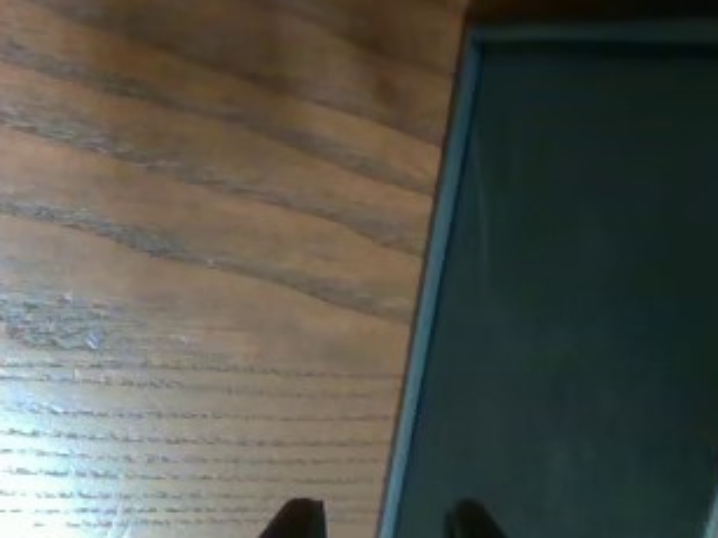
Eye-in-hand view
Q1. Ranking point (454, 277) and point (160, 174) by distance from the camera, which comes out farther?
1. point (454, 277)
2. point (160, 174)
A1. 1

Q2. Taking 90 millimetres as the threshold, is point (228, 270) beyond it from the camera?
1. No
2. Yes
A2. 2

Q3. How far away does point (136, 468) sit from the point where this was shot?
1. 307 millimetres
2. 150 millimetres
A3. 2

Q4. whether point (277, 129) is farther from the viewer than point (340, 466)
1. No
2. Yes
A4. 1

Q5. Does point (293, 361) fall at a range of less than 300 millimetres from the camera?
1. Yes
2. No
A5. 1

